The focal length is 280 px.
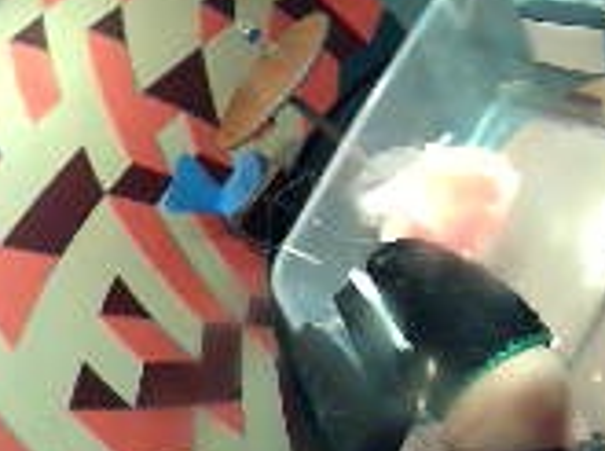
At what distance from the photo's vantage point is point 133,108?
1.680 metres

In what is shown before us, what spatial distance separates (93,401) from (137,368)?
0.878ft

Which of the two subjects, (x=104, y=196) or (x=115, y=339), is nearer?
(x=115, y=339)

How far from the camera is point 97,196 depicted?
4.916ft

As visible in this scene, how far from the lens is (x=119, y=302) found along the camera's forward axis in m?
1.225

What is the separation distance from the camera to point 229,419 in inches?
45.55

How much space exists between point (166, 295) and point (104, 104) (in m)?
1.324

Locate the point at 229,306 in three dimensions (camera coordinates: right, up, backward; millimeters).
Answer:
(-465, -509, -1724)

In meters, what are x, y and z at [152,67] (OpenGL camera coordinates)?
(-1.025, 1.104, -1.676)

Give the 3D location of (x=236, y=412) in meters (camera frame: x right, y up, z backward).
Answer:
(-0.329, -0.928, -1.215)

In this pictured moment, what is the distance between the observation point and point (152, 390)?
1.029 metres

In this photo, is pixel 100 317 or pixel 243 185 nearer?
pixel 100 317

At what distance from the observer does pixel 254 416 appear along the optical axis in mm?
1262

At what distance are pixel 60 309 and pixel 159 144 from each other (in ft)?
4.134

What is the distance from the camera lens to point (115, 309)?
118.6cm

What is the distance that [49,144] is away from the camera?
4.406 feet

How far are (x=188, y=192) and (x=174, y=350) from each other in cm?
86.1

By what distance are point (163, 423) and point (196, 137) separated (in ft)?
5.869

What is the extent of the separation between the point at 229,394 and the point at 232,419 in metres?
0.141

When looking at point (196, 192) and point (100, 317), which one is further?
point (196, 192)

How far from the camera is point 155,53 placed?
5.405ft
